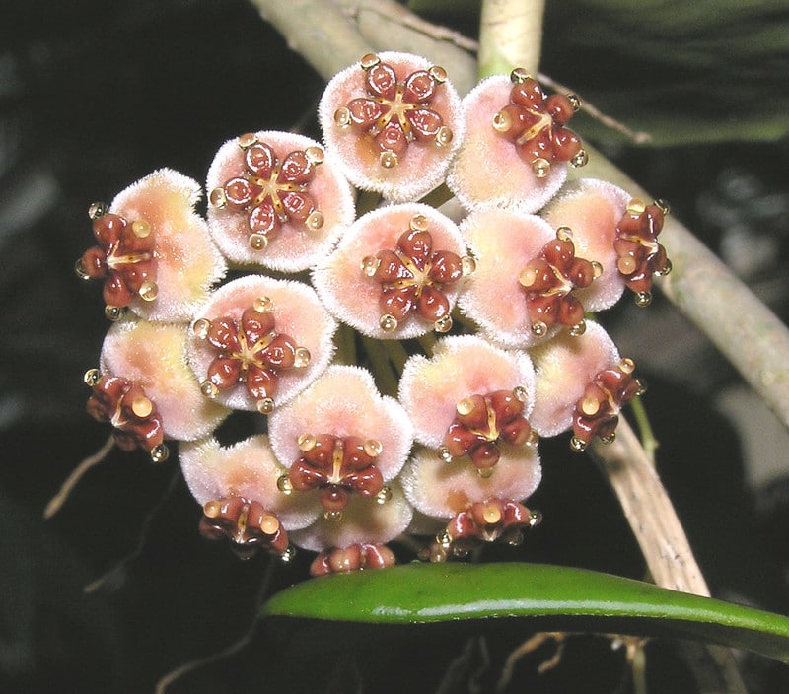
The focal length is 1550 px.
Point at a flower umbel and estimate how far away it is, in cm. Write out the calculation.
Pixel: (388, 299)
Opposite edges: (97, 417), (664, 205)
Size in pixels = √((664 - 97)² + (417 - 205)²) = 605 px
True size ≈ 5.6 cm
Depth = focal length × true size / size in pixels = 1550 × 5.6 / 605 = 14.3 cm
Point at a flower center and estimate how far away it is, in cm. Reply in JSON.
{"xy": [395, 109], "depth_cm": 14.1}
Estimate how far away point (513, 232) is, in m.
0.143
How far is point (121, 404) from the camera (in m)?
0.147
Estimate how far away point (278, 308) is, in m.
0.141
